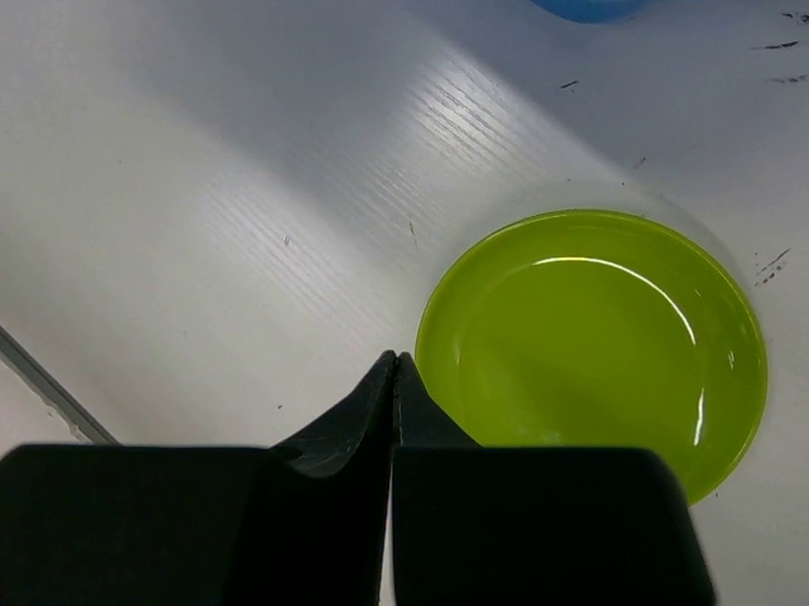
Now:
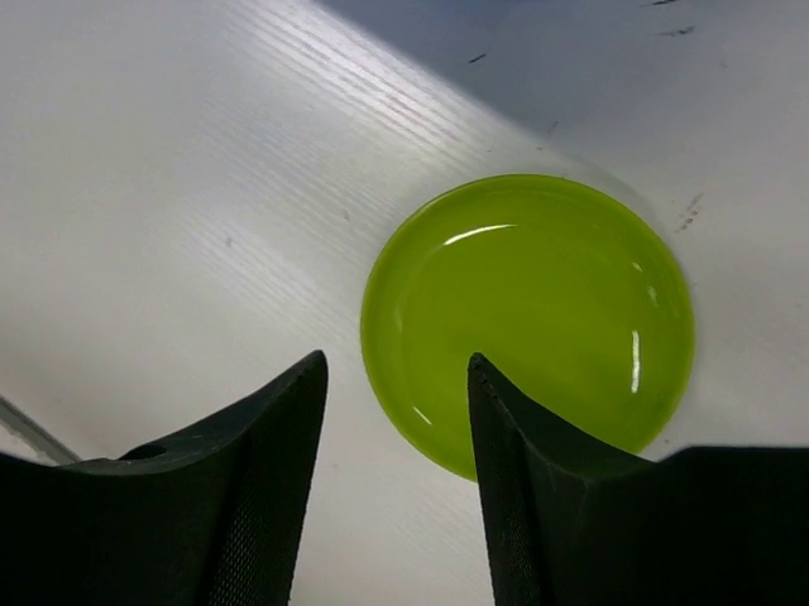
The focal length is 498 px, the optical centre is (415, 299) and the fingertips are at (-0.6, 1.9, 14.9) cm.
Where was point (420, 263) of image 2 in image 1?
[488, 286]
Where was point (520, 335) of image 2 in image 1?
[584, 371]
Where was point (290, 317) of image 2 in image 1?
[341, 324]
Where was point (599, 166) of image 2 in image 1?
[683, 207]
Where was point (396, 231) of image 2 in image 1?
[467, 251]
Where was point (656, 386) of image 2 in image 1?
[717, 443]
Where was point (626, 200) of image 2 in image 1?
[709, 248]
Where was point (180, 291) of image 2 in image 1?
[231, 284]
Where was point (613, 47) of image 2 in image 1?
[716, 88]
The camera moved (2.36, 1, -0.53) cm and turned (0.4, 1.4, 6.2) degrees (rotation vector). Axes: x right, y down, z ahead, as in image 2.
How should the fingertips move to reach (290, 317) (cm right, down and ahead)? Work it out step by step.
Same point in image 1: (341, 324)
Lens distortion: small
Without the rotation = (341, 324) rotated by (-0.4, -1.4, -6.2) degrees = (332, 336)
Disparity in x = 332 − 290 = 42 px
Pixels from centre = 332 − 415 = -83 px
Depth = (focal length × move right − pixels from centre × move ahead) ÷ disparity = (498 × 2.36 − (-83) × (-0.53)) ÷ 42 = (1175.28 − 43.99) ÷ 42 = 1131.29 ÷ 42 = 26.9 cm
Right of the camera = (x − centre x) × depth ÷ focal length = (290 − 415) × 26.9 ÷ 498 = -6.8 cm
Down from the camera = (y − centre y) × depth ÷ focal length = (317 − 299) × 26.9 ÷ 498 = 1.0 cm
Offset = (right, down, depth) − fingertips = (-6.8, 1.0, 26.9) − (-0.6, 1.9, 14.9) = (-6.2, -0.9, 12.0) cm
Between the fingers? no
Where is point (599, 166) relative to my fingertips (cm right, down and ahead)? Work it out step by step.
Same point in image 1: (683, 207)
Lens distortion: small
Without the rotation = (683, 207) rotated by (-0.4, -1.4, -6.2) degrees = (656, 184)
Disparity in x = 656 − 599 = 57 px
Pixels from centre = 656 − 415 = 241 px
Depth = (focal length × move right − pixels from centre × move ahead) ÷ disparity = (498 × 2.36 − 241 × (-0.53)) ÷ 57 = (1175.28 − (-127.73)) ÷ 57 = 1303.01 ÷ 57 = 22.9 cm
Right of the camera = (x − centre x) × depth ÷ focal length = (599 − 415) × 22.9 ÷ 498 = 8.5 cm
Down from the camera = (y − centre y) × depth ÷ focal length = (166 − 299) × 22.9 ÷ 498 = -6.1 cm
Offset = (right, down, depth) − fingertips = (8.5, -6.1, 22.9) − (-0.6, 1.9, 14.9) = (9.1, -8.0, 8.0) cm
Between the fingers? no
